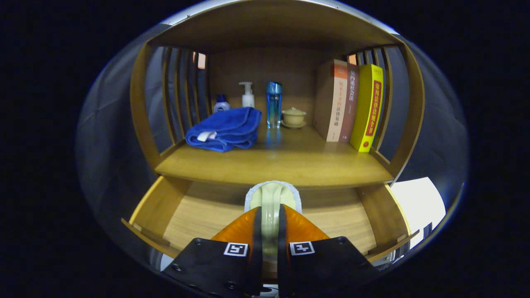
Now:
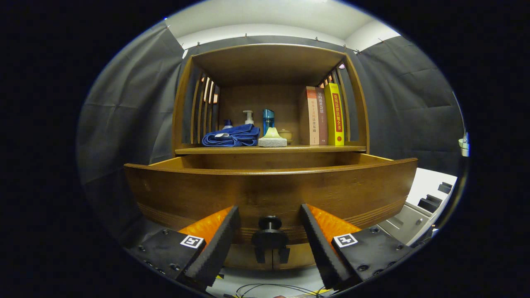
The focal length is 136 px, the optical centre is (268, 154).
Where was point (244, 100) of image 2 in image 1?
[242, 68]
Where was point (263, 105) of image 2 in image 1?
[268, 74]
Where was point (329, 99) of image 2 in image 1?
[367, 87]
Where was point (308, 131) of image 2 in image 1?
[328, 122]
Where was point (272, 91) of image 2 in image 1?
[281, 55]
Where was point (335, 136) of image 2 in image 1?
[361, 141]
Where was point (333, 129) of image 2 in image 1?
[362, 131]
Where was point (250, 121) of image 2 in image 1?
[249, 95]
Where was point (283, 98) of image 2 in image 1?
[296, 65]
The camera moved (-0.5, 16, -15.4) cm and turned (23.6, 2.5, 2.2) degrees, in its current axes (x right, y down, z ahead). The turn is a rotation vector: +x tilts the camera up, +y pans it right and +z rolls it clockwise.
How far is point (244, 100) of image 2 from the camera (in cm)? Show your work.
Match in image 1: (242, 68)
Lens distortion: too large to triangulate
Depth: about 71.8 cm
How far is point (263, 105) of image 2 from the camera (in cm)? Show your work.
Match in image 1: (268, 74)
Lens distortion: too large to triangulate
Depth: about 72.2 cm
